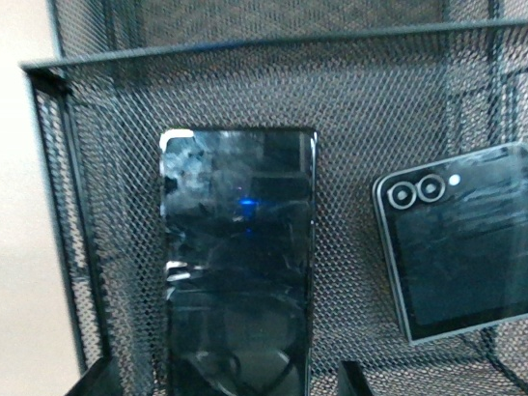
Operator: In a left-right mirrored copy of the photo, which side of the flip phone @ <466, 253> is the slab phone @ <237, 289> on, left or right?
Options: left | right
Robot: right
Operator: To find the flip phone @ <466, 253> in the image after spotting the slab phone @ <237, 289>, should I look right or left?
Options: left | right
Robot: right
